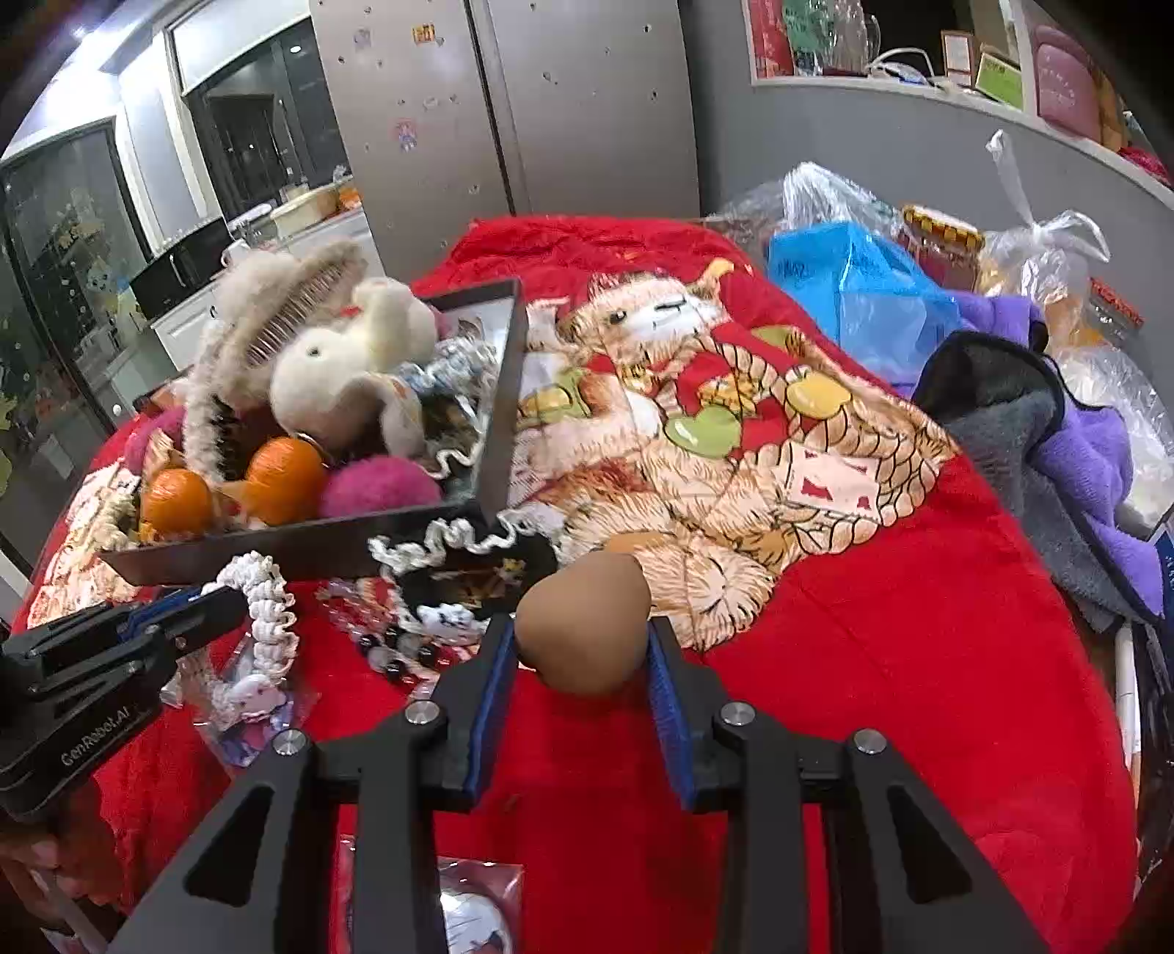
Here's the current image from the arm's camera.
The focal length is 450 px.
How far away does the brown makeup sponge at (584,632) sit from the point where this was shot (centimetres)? 10.6 cm
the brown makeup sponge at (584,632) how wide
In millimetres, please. 34 mm
